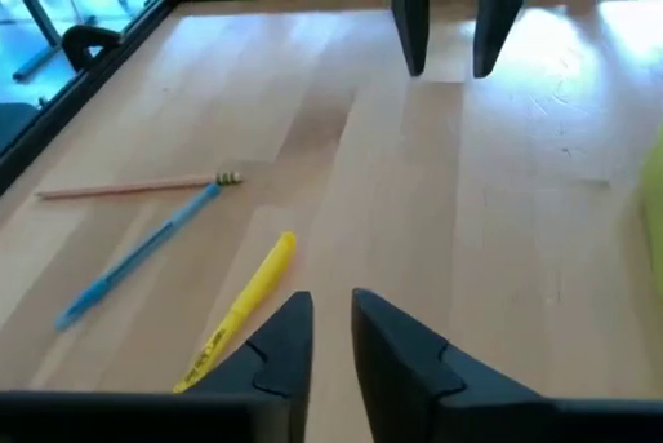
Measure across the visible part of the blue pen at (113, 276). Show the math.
Actual size ≈ 15.2 cm
Endpoints: (57, 327), (215, 184)
Size in the image = √((215 − 57)² + (327 − 184)²) = 213 px
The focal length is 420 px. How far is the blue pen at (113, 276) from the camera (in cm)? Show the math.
Depth = focal length × actual size / size in the image = 420 × 15.2 / 213 = 30.0 cm
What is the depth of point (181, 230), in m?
0.316
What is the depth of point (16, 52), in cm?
292.5
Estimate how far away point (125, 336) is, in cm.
26.5
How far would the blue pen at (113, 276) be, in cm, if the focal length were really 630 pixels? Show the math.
Depth = focal length × actual size / size in the image = 630 × 15.2 / 213 = 45.0 cm
